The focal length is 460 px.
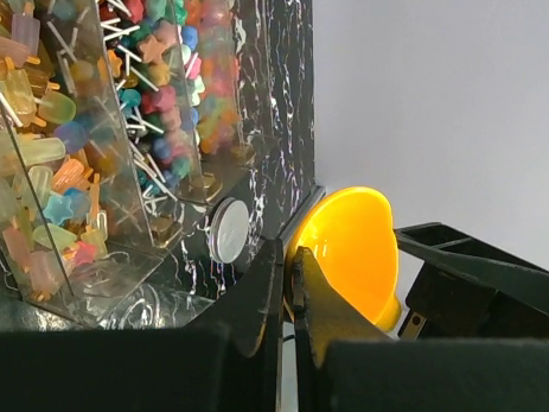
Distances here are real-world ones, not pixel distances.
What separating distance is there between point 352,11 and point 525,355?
0.832 meters

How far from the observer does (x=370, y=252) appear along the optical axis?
0.172 m

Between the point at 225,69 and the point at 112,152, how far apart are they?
20.9 cm

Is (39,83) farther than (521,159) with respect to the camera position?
No

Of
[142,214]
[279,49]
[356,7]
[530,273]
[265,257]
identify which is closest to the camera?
[265,257]

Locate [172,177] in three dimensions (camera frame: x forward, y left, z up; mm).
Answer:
(451, 98, 28)

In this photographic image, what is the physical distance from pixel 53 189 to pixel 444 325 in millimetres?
278

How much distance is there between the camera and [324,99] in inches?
34.45

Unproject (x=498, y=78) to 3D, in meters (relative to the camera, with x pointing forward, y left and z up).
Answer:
(0.737, -0.370, 0.209)

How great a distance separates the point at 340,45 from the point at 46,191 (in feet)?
2.069

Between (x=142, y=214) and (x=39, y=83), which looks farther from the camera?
(x=142, y=214)

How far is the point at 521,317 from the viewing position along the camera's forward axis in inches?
10.53

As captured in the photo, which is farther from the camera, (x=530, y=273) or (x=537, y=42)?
(x=537, y=42)

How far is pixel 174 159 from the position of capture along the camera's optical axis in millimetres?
450

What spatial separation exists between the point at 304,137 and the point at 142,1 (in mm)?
496

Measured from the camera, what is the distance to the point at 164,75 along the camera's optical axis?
404 millimetres

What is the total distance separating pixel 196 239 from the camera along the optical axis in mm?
556

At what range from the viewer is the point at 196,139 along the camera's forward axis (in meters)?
0.464

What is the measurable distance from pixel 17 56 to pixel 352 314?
0.291 metres

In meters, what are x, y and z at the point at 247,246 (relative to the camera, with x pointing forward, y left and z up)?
(0.690, 0.040, -0.059)

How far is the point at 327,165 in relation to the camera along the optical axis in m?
0.943

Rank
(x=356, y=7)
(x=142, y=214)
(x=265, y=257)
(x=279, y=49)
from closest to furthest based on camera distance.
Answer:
(x=265, y=257) < (x=142, y=214) < (x=279, y=49) < (x=356, y=7)

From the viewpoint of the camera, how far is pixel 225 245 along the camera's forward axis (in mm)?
606
